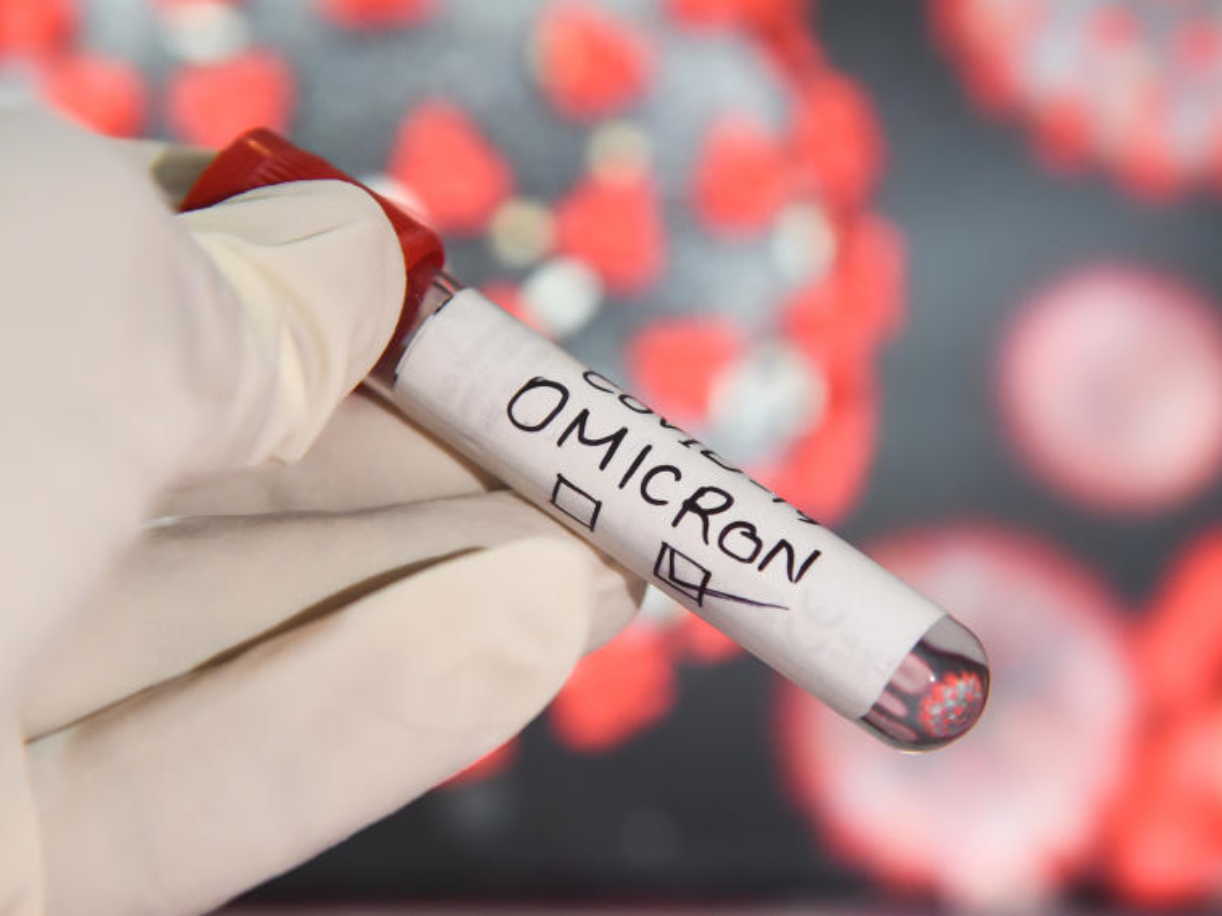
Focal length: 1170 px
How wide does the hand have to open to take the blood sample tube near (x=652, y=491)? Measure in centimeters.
1.3
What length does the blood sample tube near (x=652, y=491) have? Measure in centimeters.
8.8
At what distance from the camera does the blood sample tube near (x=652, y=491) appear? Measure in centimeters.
10.9
